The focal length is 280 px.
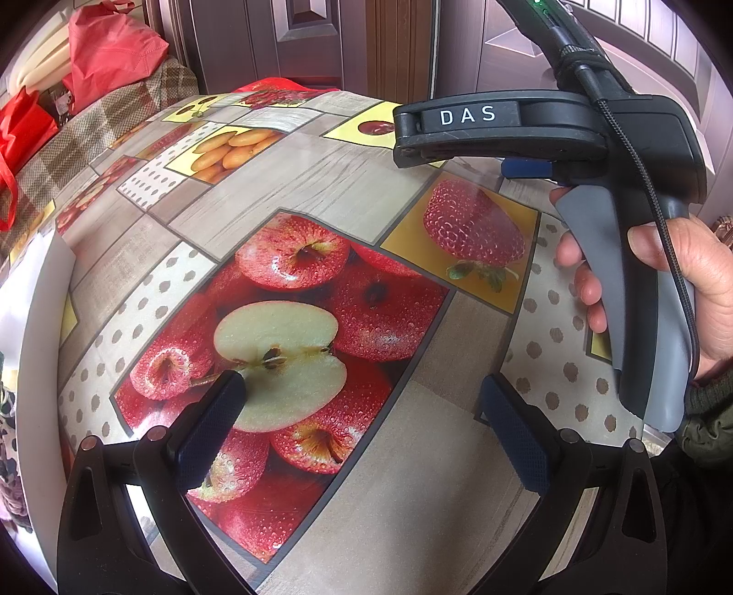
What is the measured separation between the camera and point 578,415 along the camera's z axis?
0.10 meters

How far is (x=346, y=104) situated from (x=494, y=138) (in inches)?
11.03

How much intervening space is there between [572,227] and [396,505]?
0.14 m

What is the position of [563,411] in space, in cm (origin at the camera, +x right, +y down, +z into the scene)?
(9.4, 5.2, 9.9)

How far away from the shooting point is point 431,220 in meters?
0.17

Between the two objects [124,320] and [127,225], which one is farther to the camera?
[127,225]

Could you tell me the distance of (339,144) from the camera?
225 millimetres

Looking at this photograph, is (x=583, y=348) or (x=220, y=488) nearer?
(x=220, y=488)

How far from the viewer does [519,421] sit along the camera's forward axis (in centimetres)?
7.3

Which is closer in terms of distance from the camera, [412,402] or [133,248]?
[412,402]

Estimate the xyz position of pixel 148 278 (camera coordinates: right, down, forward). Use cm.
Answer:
(-14.3, -1.5, 15.0)

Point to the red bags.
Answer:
[110,51]

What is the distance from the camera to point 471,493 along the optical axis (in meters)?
0.09

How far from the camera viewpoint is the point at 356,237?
0.16 meters

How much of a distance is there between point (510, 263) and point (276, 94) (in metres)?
0.41

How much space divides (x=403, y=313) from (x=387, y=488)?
0.08m

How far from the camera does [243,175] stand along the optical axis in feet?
0.68

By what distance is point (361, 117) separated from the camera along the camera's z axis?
0.26m

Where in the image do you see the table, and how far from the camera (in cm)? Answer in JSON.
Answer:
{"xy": [284, 183], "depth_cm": 19.3}
